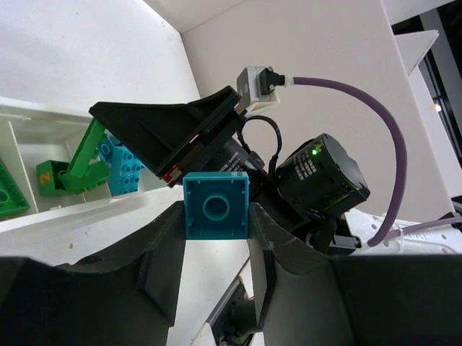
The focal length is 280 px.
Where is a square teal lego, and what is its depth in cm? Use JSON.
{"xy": [216, 205], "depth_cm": 14.6}
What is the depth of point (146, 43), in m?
0.612
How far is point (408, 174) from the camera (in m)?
0.737
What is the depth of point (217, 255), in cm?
61.3
